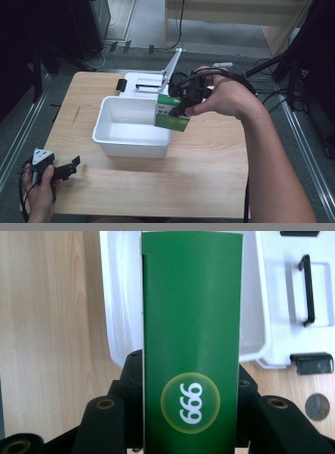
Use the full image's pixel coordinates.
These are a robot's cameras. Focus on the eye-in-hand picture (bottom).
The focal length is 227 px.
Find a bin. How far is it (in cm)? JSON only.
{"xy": [114, 309], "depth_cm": 23.0}
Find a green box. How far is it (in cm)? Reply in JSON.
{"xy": [192, 335], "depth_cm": 6.6}
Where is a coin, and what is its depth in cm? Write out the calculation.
Pixel: (317, 406)
Edge pixels: (317, 394), (317, 421)
Span in pixels = 421 - 394 = 27 px
Real span ≈ 4.8 cm
Distance from the camera = focal length · real span / span in pixels = 227 · 4.8 / 27 = 40.4 cm
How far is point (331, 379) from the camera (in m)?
0.40
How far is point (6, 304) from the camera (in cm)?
33.5
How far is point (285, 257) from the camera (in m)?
0.37
